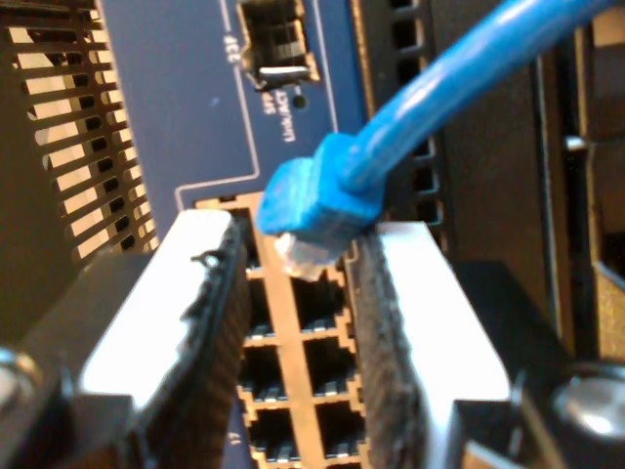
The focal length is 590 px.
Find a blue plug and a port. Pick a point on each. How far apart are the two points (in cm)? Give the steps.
Blue plug: pixel (322, 199), depth: about 9.0 cm
Port: pixel (278, 61), depth: about 10.4 cm
Difference in the image plane: about 2.6 cm
Depth difference = 10.4 - 9.0 = 1.4 cm
Straight-line distance = sqrt(difference in the image plane^2 + depth difference^2) = sqrt(2.6^2 + 1.4^2) = 3.0 cm
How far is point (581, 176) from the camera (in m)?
0.10
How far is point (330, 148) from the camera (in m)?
0.09
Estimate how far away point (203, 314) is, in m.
0.08
